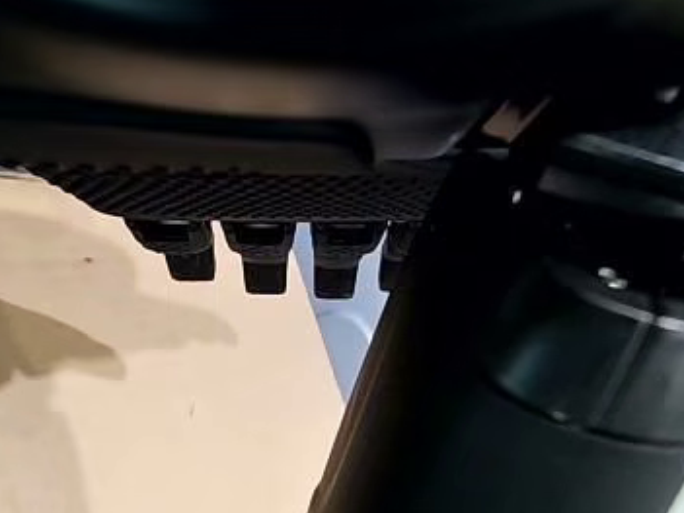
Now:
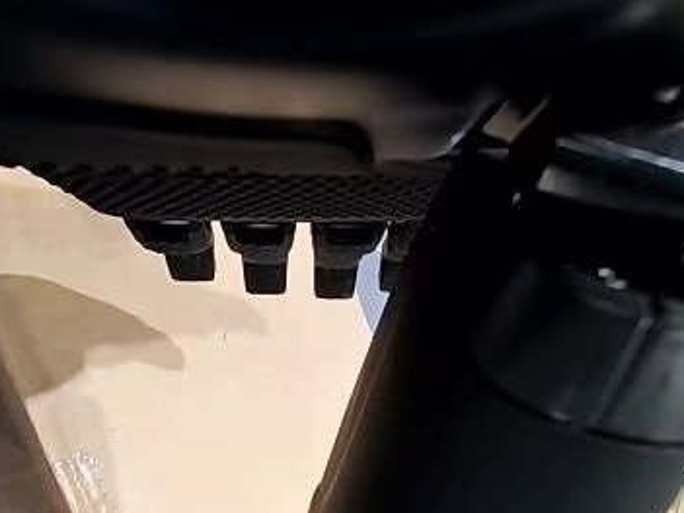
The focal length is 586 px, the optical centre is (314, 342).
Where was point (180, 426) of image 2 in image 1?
[137, 505]
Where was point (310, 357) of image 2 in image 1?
[274, 430]
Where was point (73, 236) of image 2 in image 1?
[40, 323]
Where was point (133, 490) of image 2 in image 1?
out of view
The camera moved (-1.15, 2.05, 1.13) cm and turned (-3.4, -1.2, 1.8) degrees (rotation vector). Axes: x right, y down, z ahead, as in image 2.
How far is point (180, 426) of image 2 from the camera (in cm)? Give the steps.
Same point in image 1: (137, 505)
Lens distortion: small
Without the rotation = (137, 505) rotated by (3.4, 1.2, -1.8) degrees = (157, 472)
Parallax in y = 472 - 426 = 46 px
Pixels from centre = 472 - 342 = 130 px
Depth = (focal length * move down - pixels from centre * move ahead) / parallax = (586 * 2.05 - 130 * 1.13) / 46 = (1201.3 - 146.9) / 46 = 1054.4 / 46 = 22.9 cm
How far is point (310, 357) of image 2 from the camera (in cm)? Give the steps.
Same point in image 1: (274, 430)
Lens distortion: small
Without the rotation = (274, 430) rotated by (3.4, 1.2, -1.8) degrees = (289, 396)
Parallax in y = 396 - 357 = 39 px
Pixels from centre = 396 - 342 = 54 px
Depth = (focal length * move down - pixels from centre * move ahead) / parallax = (586 * 2.05 - 54 * 1.13) / 39 = (1201.3 - 61.02) / 39 = 1140.28 / 39 = 29.2 cm
